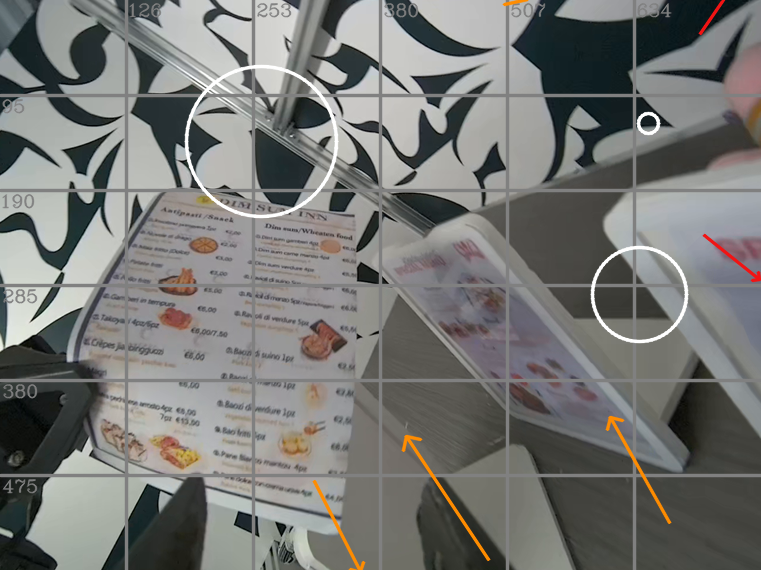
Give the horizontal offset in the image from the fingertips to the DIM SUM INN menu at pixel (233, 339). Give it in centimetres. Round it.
left 5

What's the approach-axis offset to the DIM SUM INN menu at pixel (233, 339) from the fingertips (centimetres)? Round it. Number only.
10

